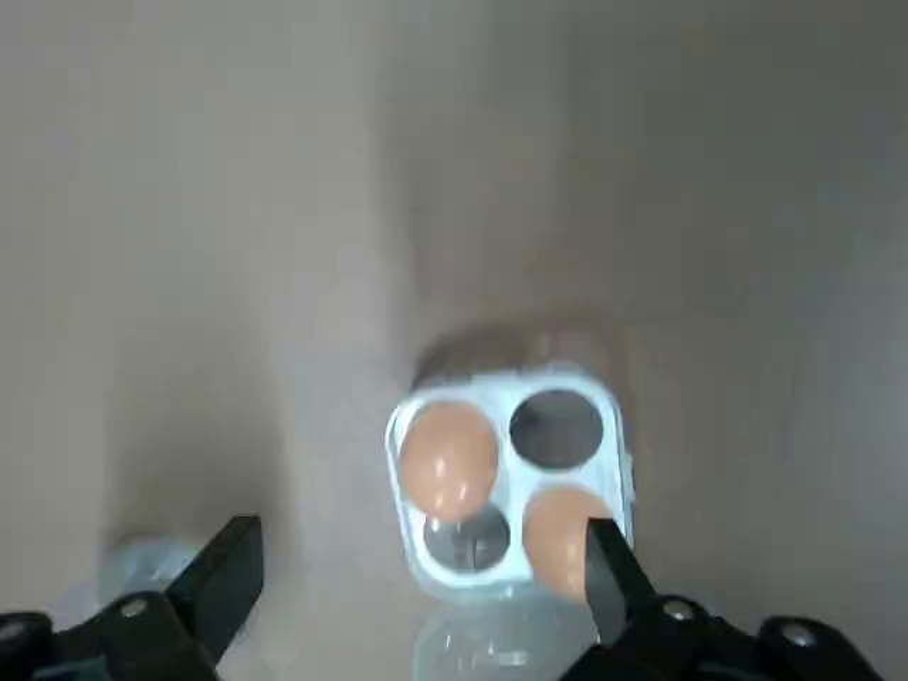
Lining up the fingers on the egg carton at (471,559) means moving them 0.5 inches right and 2.5 inches down.
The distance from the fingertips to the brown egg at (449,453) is 2.8 inches.
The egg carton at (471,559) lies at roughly 10.3 inches from the camera.
